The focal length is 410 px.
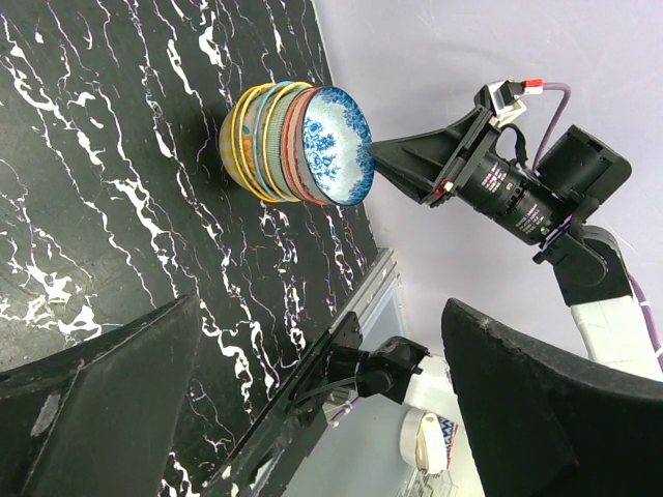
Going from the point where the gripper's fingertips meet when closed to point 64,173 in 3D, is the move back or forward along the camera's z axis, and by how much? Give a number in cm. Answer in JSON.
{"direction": "forward", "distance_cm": 16.7}

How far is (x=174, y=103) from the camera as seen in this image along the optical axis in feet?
1.31

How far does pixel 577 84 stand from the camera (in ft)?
1.80

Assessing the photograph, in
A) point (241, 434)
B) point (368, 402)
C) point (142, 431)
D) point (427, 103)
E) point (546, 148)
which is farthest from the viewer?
point (368, 402)

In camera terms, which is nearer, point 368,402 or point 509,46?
point 509,46

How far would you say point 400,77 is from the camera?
65.1 centimetres

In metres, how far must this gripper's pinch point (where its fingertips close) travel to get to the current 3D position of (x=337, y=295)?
0.52

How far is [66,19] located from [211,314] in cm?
29.4

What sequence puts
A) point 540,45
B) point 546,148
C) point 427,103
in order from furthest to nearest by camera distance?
point 427,103
point 546,148
point 540,45

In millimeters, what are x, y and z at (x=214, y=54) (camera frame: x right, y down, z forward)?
(-119, -215, 441)

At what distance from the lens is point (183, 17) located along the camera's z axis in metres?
0.41

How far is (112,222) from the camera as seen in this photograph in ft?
1.15

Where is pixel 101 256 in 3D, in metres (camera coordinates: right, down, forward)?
(-0.189, 0.004, 0.341)

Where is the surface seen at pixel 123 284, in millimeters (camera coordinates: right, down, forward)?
(-178, 29, 359)

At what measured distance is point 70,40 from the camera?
318 mm

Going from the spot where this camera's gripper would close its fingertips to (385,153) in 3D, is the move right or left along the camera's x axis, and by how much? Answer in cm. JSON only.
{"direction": "right", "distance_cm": 6.6}

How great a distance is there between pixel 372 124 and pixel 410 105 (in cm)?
7.5

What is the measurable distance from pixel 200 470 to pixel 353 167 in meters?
0.37

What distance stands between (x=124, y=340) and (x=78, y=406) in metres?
0.02

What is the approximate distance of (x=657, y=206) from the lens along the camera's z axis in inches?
22.64

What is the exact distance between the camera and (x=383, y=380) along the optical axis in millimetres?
548

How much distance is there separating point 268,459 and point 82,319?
1.046ft

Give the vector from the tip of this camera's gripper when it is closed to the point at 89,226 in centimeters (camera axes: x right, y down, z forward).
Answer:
(-19.2, -4.0, 18.4)

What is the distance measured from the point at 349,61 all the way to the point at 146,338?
25.83 inches

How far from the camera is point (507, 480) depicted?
0.09 metres

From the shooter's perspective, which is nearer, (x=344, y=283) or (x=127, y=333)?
(x=127, y=333)

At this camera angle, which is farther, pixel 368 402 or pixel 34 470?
pixel 368 402
